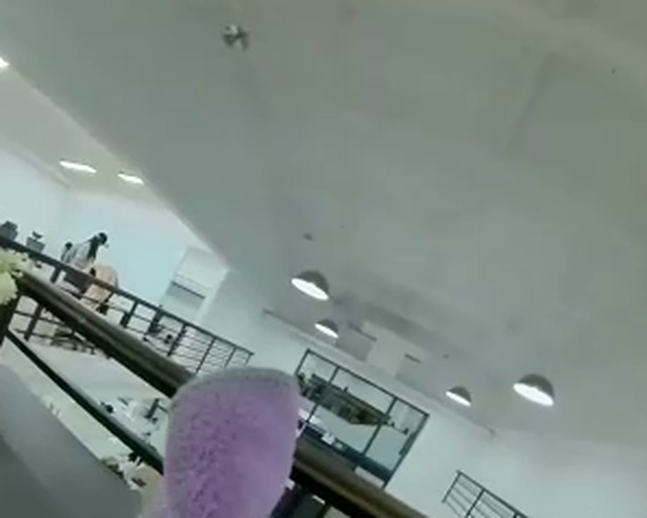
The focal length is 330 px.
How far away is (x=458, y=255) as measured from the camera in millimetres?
4128

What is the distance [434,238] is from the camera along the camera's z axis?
4091mm

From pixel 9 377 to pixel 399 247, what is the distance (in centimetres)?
441.1

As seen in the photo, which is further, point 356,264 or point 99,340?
point 356,264

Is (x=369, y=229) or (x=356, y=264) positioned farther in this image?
(x=356, y=264)

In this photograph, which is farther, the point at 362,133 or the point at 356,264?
the point at 356,264

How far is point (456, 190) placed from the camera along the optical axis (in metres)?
3.400

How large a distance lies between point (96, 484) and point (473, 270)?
4.424m

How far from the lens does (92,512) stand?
332 mm

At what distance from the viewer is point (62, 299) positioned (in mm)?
754

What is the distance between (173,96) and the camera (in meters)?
2.813

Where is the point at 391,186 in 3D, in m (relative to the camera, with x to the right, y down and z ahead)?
(0.723, -0.779, 3.741)

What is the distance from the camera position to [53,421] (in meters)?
0.507

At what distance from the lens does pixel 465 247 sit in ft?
13.056

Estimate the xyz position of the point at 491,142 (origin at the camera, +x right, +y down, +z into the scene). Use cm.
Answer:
(140.0, -99.5, 282.5)

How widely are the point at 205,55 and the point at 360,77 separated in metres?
1.306

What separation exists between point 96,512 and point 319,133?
11.771 feet

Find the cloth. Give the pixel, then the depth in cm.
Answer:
[225,464], 8.0 cm
